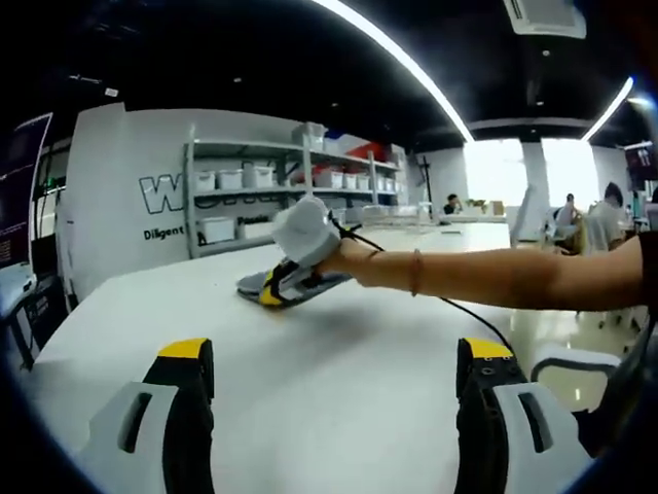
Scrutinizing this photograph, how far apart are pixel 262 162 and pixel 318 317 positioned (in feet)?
10.321

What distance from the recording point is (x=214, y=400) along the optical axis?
0.458ft

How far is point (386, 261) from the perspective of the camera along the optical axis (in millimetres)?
255

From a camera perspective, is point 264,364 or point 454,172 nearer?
point 264,364

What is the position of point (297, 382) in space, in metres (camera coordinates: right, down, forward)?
(-0.034, 0.129, 0.177)

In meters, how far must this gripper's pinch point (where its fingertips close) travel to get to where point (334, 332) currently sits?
0.156

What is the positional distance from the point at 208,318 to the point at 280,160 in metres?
3.252

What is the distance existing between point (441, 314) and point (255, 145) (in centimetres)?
261.3

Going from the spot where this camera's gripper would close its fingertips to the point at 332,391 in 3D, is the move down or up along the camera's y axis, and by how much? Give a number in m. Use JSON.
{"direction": "down", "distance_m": 0.078}

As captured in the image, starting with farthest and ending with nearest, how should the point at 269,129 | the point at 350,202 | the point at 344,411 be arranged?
the point at 350,202, the point at 269,129, the point at 344,411

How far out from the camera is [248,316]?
0.328 m

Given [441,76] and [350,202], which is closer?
[441,76]

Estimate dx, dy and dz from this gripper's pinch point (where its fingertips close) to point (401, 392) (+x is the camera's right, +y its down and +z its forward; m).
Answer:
(0.061, 0.075, 0.026)

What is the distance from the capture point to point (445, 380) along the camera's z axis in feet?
0.498

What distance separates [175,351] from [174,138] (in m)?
3.056

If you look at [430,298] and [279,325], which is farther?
[430,298]

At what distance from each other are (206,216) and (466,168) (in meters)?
5.987

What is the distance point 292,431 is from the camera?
11.7cm

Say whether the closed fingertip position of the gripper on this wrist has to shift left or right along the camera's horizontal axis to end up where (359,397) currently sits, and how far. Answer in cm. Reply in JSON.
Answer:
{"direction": "right", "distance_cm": 2.4}

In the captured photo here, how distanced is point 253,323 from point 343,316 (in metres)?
0.138

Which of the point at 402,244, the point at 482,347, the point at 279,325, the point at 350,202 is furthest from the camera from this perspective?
the point at 350,202

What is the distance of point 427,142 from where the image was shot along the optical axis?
539.9 centimetres

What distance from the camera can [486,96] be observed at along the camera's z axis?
2712mm

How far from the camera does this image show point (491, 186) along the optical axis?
4.407 metres

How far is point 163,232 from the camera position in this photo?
6.595ft

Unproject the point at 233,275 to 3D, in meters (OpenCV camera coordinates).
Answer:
(-0.301, 0.088, 0.608)

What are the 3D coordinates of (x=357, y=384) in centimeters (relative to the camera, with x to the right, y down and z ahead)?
(2.1, 12.6, 17.0)
